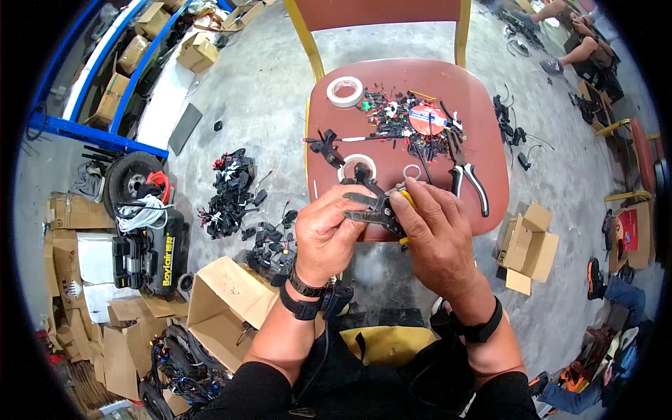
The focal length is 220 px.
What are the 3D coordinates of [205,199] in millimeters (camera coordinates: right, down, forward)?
(-740, -79, 998)

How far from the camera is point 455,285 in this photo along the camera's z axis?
214 millimetres

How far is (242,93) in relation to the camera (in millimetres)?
992

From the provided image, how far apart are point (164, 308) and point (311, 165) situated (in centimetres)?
120.3

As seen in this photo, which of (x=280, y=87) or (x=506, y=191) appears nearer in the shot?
(x=506, y=191)

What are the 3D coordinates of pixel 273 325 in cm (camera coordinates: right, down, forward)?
(-10.2, 16.8, 28.1)

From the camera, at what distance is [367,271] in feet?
2.625

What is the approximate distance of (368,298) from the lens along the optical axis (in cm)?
79.4

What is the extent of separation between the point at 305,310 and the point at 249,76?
1286 millimetres

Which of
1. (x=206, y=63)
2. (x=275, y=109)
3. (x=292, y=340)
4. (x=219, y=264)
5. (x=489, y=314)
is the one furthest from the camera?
(x=206, y=63)

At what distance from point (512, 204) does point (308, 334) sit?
2.890ft

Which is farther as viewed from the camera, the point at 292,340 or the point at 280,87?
the point at 280,87

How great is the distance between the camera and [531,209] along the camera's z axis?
0.562 m

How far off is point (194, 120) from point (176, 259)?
2.867ft

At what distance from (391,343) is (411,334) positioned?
0.063 meters

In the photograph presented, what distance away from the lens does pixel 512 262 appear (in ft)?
2.211

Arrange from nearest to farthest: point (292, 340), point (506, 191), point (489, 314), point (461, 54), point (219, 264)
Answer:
point (489, 314), point (292, 340), point (506, 191), point (461, 54), point (219, 264)

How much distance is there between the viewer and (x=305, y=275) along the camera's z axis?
10.05 inches

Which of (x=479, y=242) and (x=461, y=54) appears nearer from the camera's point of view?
(x=461, y=54)

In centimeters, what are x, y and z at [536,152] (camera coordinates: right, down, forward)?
(89.3, -28.0, 64.6)

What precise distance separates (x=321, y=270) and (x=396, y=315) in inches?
23.25

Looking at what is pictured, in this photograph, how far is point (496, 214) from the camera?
30.5 centimetres

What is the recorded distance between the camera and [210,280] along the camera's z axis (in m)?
0.632
